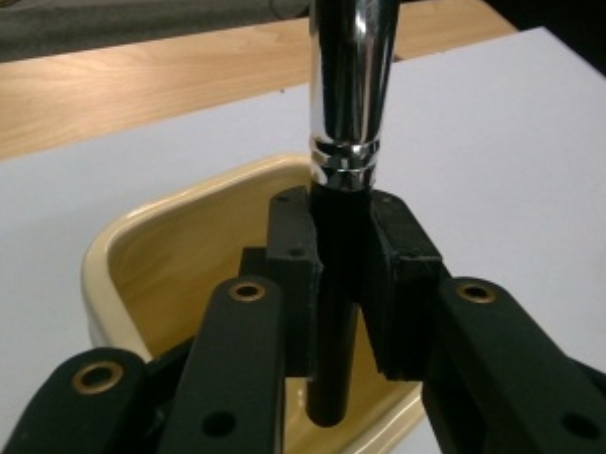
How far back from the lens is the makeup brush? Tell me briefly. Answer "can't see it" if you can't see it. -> About 3.1 inches.
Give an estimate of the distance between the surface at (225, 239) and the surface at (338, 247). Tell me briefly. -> Just about 2.4 inches.
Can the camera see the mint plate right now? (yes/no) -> no
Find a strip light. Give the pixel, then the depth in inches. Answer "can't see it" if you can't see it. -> can't see it
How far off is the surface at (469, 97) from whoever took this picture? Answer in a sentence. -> That's 16.0 inches.
